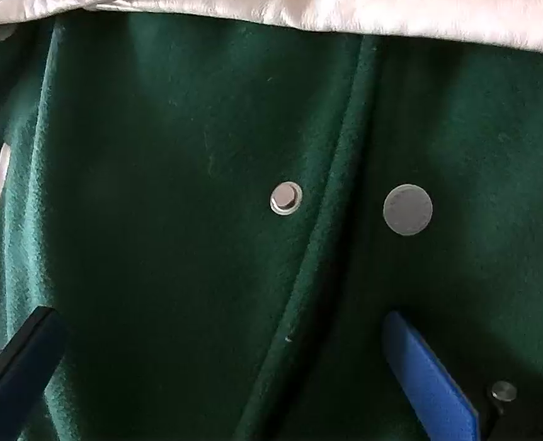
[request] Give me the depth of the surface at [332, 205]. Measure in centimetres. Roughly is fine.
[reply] Depth: 11 cm.
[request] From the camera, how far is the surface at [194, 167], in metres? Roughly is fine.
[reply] I'd say 0.13 m.
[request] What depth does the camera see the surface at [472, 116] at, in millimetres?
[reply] 104 mm.
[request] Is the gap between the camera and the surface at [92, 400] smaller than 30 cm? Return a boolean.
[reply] True
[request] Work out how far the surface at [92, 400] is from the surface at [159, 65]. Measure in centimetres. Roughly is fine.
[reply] ~13 cm
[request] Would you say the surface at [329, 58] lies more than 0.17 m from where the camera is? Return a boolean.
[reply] False
